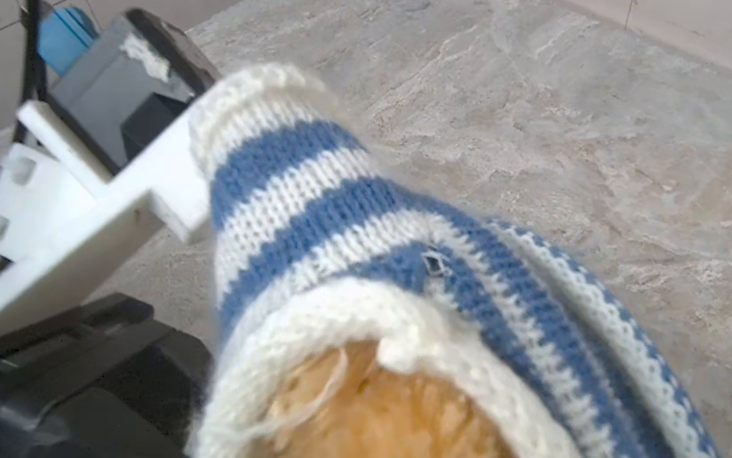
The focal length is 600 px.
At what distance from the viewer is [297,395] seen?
0.321ft

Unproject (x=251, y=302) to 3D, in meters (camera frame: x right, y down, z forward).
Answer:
(-0.018, 0.012, 0.105)

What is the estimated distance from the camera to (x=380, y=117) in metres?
0.57

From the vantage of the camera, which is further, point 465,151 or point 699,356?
point 465,151

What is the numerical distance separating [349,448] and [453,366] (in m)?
0.02

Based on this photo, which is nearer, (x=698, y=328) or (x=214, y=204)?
(x=214, y=204)

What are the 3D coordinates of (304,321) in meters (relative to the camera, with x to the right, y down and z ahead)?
(-0.009, 0.013, 0.092)

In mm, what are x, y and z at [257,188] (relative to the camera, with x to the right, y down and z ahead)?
(-19, -7, 115)

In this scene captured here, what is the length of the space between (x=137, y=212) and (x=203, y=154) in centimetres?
3.1

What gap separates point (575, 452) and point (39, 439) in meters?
0.12

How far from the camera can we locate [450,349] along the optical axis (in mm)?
85

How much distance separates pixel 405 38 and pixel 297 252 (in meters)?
0.57

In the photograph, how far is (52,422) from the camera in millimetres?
141

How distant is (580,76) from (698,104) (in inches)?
4.46

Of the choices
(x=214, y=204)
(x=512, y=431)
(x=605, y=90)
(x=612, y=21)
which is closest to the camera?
(x=512, y=431)

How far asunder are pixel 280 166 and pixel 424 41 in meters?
0.56

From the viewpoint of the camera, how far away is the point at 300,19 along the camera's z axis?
68.9 centimetres

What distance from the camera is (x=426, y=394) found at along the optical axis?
0.278 feet

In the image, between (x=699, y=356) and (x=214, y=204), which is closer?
(x=214, y=204)

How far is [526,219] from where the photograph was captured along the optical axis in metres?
0.47

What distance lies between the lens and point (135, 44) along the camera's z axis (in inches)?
5.87

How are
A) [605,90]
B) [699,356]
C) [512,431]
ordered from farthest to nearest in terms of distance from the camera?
[605,90] → [699,356] → [512,431]

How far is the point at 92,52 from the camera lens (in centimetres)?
15.2
